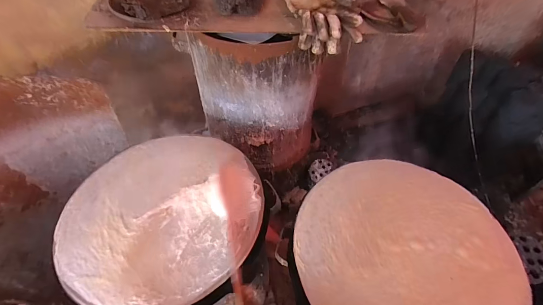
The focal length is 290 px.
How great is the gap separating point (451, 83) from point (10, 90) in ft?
5.256

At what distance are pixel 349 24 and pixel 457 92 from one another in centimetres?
102.0

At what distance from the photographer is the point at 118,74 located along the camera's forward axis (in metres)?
1.099

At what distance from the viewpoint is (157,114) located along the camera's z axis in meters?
1.266

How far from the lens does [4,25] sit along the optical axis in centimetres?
87.7

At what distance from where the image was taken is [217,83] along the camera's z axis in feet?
2.336

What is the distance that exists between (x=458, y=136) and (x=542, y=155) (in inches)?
17.74

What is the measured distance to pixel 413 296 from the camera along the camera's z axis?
1.484 feet

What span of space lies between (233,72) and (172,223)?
0.354 meters

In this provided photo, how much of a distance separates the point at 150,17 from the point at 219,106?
28.1cm

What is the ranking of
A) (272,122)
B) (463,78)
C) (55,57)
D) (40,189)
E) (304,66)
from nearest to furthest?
1. (304,66)
2. (272,122)
3. (40,189)
4. (55,57)
5. (463,78)

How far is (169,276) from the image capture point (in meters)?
0.485

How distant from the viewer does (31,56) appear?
976 mm

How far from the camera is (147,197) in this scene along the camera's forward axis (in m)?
0.580

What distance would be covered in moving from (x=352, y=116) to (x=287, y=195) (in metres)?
0.838

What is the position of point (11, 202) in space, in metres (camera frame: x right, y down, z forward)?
(-0.728, 0.140, 0.833)

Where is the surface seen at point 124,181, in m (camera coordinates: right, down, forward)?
(-0.307, 0.060, 0.610)

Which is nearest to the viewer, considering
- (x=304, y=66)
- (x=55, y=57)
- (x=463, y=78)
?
(x=304, y=66)

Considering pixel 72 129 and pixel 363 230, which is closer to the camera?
pixel 363 230

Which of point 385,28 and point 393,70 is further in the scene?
point 393,70

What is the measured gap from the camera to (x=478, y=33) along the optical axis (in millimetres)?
1776

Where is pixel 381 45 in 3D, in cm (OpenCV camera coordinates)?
(60.1, -58.2, 151.5)
